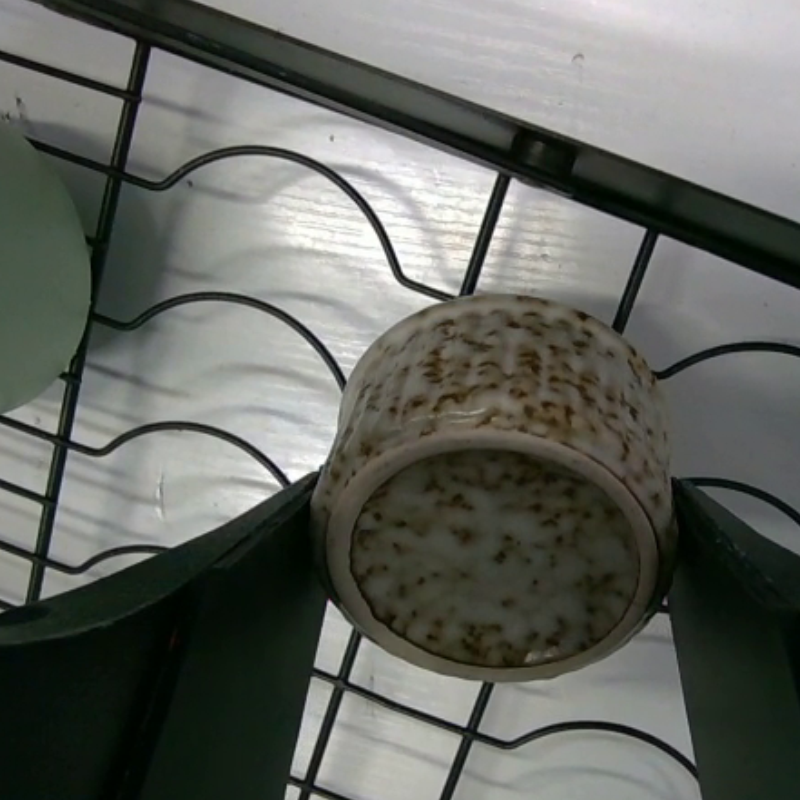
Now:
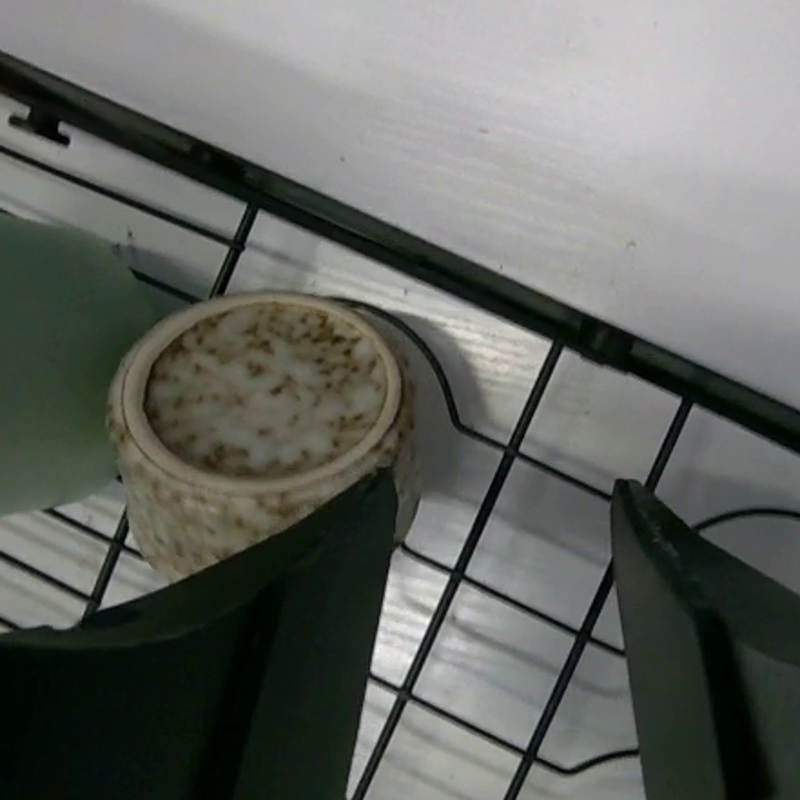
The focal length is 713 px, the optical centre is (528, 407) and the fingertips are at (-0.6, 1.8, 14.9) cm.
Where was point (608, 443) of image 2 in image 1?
[569, 284]
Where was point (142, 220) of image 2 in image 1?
[26, 79]
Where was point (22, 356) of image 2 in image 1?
out of view
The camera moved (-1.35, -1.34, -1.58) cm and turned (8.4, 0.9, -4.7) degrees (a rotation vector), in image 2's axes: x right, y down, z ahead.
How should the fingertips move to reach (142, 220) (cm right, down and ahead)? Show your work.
Match in image 1: (26, 79)
Lens distortion: small
Corrected for the turn = (26, 79) rotated by (-8.4, -0.9, 4.7) degrees = (62, 158)
Shift in x = 62 - 142 = -80 px
Pixels from centre = 62 - 528 = -466 px
Depth = (focal length × move right - pixels from centre × move ahead) / shift = (713 × (-1.35) - (-466) × (-1.58)) / (-80) = (-962.55 - 736.28) / (-80) = -1698.83 / (-80) = 21.2 cm
Right of the camera = (x - centre x) × depth / focal length = (142 - 528) × 21.2 / 713 = -11.5 cm
Down from the camera = (y - centre y) × depth / focal length = (220 - 407) × 21.2 / 713 = -5.6 cm
Offset = (right, down, depth) - fingertips = (-11.5, -5.6, 21.2) - (-0.6, 1.8, 14.9) = (-10.9, -7.4, 6.3) cm
Between the fingers? no
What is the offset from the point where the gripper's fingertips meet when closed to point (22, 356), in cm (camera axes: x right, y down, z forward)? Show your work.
Match in image 1: out of view, so can't triangulate
Depth by eye ≈ 15.5 cm
Right of the camera ≈ -11.2 cm
Down from the camera ≈ -1.1 cm
Offset = (right, down, depth) - fingertips = (-11.2, -1.1, 15.5) - (-0.6, 1.8, 14.9) = (-10.6, -2.9, 0.6) cm
Between the fingers? no
